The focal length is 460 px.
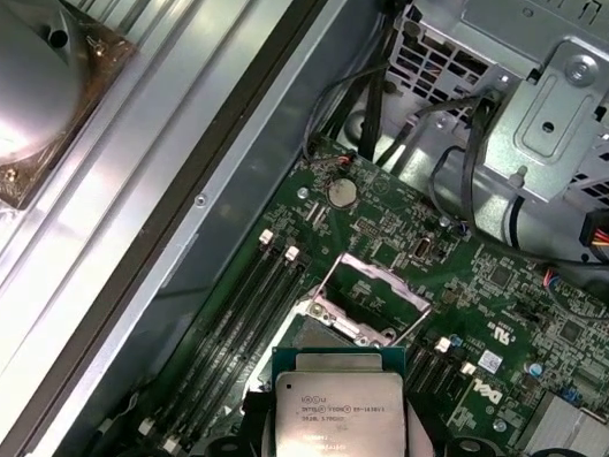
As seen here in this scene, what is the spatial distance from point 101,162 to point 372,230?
219 mm

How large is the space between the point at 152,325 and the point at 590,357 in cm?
28.2

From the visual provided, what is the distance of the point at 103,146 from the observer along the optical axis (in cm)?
36.0

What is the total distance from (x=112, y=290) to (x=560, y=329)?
285 millimetres

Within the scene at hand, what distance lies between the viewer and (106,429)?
0.904 ft

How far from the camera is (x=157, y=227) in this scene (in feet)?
0.570

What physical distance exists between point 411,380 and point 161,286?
0.198m

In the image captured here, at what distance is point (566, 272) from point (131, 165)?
0.334 m

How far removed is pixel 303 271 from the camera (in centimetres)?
31.0

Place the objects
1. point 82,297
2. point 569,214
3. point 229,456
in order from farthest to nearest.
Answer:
point 82,297
point 569,214
point 229,456

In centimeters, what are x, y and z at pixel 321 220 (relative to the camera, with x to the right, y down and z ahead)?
(1.2, -0.6, 32.2)

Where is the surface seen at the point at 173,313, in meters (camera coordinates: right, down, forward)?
(-0.075, 0.049, 0.263)

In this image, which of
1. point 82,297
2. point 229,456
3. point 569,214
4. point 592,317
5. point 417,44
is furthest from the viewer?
point 82,297

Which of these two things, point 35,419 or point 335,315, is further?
point 335,315

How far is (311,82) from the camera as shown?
0.814ft

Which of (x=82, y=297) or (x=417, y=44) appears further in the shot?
(x=82, y=297)

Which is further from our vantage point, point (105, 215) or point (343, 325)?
point (105, 215)

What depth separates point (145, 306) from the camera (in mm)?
172

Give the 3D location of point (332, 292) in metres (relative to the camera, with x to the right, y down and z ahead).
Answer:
(0.019, 0.044, 0.317)

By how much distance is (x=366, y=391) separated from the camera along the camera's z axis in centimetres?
14.5

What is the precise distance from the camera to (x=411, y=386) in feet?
1.007

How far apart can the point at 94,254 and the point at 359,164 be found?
215 mm

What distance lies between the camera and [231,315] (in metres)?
0.313
